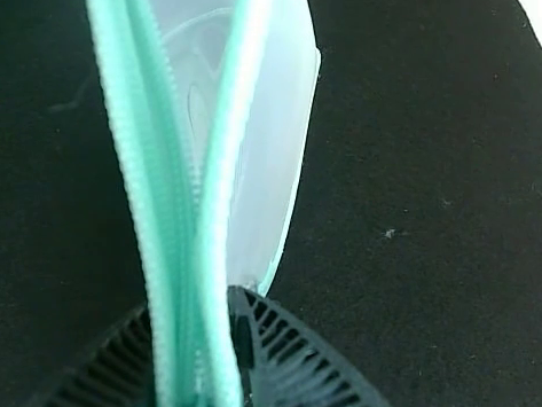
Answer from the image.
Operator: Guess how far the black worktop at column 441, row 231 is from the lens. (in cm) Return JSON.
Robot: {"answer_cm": 29.9}
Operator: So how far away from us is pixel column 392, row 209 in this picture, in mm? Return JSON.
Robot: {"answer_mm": 297}
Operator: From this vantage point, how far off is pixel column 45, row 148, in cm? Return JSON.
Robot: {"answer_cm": 26.6}
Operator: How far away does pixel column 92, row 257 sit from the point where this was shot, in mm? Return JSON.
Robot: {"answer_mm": 258}
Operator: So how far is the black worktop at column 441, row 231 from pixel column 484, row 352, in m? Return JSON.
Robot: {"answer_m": 0.067}
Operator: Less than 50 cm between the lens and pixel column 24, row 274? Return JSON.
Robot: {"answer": true}
